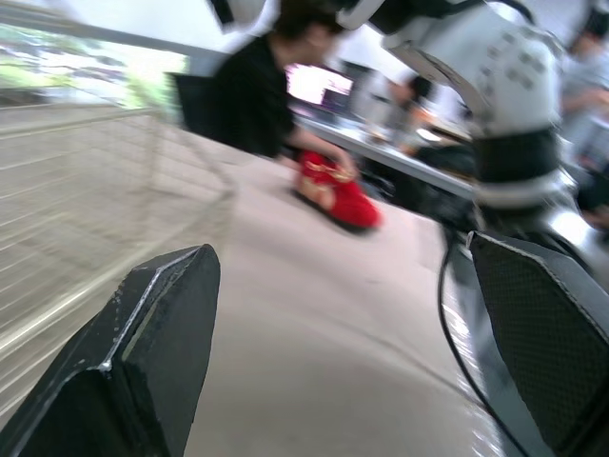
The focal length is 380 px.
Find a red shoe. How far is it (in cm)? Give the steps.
Position in the image: (324, 186)
Edge pixels: (300, 169), (379, 224)
Size in pixels = √((379 - 300)² + (224 - 169)²) = 96 px
True size ≈ 14.0 cm
Distance from the camera = focal length × true size / size in pixels = 380 × 14.0 / 96 = 55.4 cm
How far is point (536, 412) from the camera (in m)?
0.07
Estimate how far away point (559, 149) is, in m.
0.26
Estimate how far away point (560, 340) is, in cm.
6.5
